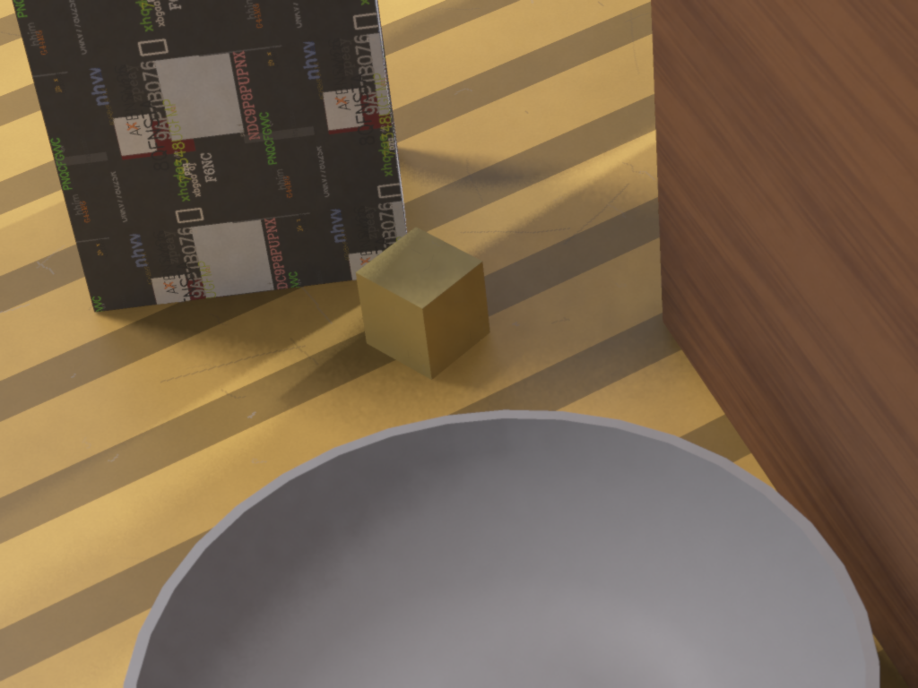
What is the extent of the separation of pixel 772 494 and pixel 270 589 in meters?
0.124

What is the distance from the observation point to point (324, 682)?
1.790 ft

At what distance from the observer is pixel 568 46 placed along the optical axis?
749mm

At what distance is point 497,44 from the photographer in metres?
0.753

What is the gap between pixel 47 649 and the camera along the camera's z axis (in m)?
0.571

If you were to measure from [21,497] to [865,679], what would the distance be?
0.244 metres

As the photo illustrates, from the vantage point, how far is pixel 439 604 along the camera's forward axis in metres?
0.560

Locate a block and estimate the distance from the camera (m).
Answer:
(423, 302), 0.617 m

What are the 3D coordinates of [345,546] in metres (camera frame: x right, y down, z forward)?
(-0.028, 0.051, 0.559)

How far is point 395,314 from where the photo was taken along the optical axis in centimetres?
62.7

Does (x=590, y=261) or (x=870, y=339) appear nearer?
(x=870, y=339)

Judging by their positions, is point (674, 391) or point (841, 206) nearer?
point (841, 206)

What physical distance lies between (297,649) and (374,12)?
0.575 ft

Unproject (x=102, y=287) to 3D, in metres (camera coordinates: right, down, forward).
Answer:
(-0.105, -0.017, 0.661)

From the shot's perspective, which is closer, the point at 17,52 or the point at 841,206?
the point at 841,206

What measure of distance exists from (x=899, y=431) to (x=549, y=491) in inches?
4.06

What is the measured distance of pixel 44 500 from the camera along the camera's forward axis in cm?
61.1

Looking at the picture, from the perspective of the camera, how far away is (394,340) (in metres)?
0.635
